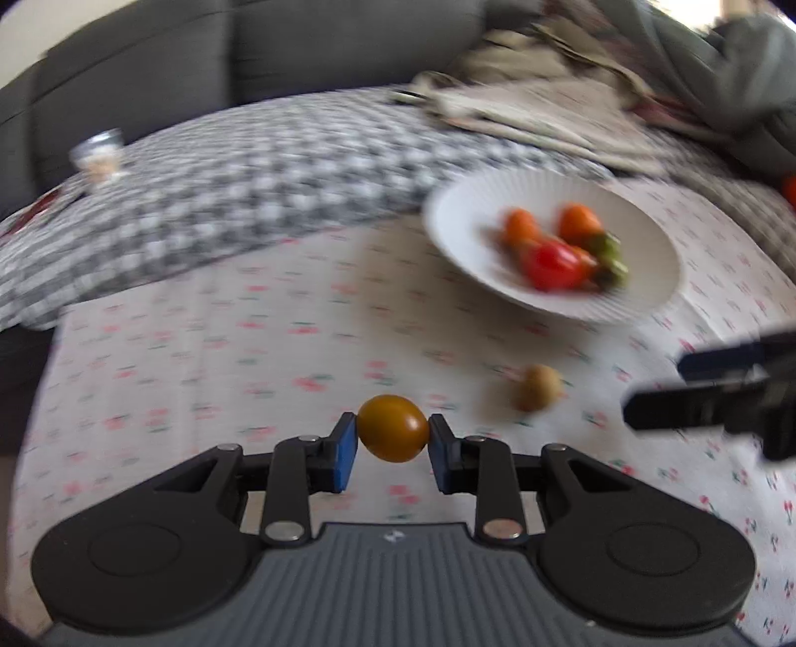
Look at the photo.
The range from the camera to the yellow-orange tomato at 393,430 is 0.137 meters.
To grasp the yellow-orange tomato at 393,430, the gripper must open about 0.029 meters.
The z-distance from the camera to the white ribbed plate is 0.296 meters.
